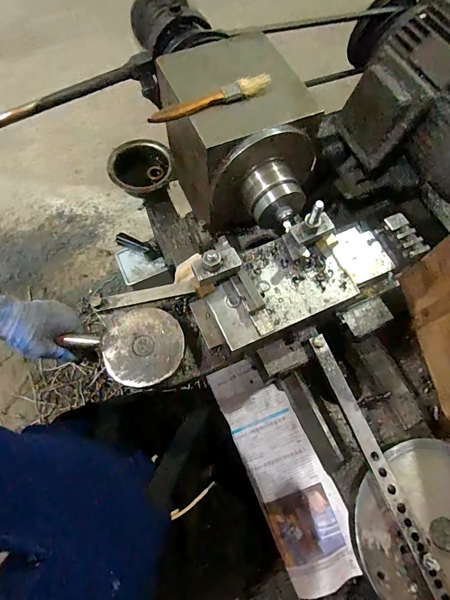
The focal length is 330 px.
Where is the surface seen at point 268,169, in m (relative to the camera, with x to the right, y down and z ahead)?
(0.054, -0.162, 0.415)

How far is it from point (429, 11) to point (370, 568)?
0.76m

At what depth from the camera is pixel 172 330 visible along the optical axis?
418 mm

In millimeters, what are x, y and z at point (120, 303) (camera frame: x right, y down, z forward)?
(-134, 5, 430)

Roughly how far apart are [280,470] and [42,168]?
5.819 feet

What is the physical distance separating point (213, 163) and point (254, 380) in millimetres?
330

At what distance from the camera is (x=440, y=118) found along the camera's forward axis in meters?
0.51

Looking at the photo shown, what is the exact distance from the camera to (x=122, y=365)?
1.325 ft

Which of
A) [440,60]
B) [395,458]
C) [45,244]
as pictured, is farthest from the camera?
[45,244]

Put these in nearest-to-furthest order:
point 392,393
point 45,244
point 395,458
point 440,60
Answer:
point 395,458, point 392,393, point 440,60, point 45,244

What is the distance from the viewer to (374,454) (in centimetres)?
38.0

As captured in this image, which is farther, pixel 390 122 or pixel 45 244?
pixel 45 244

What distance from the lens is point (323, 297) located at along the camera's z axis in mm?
411

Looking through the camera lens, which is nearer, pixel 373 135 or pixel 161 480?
pixel 161 480

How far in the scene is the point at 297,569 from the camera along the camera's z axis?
450 millimetres

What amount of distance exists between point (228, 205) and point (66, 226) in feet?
4.19

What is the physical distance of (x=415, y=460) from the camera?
1.280ft

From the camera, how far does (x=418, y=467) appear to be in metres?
0.39

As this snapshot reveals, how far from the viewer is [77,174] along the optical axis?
169.9cm

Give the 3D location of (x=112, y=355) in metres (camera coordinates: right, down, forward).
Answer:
(-0.138, 0.068, 0.411)

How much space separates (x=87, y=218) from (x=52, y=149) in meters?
0.41

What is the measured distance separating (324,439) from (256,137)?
37.1 centimetres

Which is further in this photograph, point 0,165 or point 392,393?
point 0,165
